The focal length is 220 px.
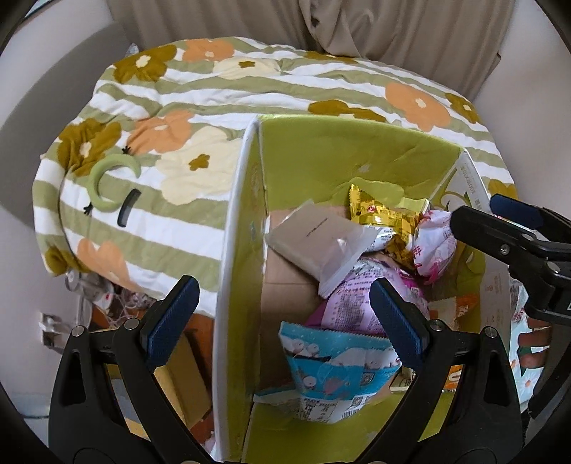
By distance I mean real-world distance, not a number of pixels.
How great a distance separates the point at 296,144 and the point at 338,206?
0.111m

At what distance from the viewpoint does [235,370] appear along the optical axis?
11.6cm

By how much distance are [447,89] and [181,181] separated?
137.3 centimetres

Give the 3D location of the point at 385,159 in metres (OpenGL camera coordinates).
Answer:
(0.113, 0.068, -0.224)

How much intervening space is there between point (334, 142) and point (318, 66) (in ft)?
2.440

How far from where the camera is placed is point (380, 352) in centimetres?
13.0

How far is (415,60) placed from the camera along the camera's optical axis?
0.836 metres

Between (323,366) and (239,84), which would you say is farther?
(239,84)

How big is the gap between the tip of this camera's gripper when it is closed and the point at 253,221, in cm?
7.1

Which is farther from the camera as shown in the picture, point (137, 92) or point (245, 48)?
point (245, 48)

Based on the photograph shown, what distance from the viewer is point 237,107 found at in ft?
1.991

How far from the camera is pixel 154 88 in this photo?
59.7 centimetres

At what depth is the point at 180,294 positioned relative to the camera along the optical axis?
0.297ft

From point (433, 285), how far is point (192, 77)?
91.4 centimetres

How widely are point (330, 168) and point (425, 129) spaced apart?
24.01 inches

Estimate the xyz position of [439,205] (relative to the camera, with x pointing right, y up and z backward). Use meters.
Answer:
(0.210, 0.020, -0.247)

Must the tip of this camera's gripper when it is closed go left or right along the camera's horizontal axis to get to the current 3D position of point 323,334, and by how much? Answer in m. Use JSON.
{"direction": "right", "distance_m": 0.027}

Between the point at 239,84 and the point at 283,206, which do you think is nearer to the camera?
the point at 283,206

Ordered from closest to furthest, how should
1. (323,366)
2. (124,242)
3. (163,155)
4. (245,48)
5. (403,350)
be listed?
1. (403,350)
2. (323,366)
3. (124,242)
4. (163,155)
5. (245,48)

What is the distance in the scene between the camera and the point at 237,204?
14.1 centimetres

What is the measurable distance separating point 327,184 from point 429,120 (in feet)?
2.200

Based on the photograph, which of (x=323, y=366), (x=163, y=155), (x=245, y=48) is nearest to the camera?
(x=323, y=366)

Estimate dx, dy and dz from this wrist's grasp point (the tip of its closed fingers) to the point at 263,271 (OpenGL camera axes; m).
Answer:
(-0.024, -0.023, -0.109)

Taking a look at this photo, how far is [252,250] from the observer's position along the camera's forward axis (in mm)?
182

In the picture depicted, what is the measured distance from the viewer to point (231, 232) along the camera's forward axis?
133 mm

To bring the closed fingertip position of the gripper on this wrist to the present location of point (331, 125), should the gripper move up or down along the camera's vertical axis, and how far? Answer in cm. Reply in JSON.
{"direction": "up", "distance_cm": 12.2}

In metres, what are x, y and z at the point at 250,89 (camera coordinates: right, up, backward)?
(-0.113, 0.421, -0.615)
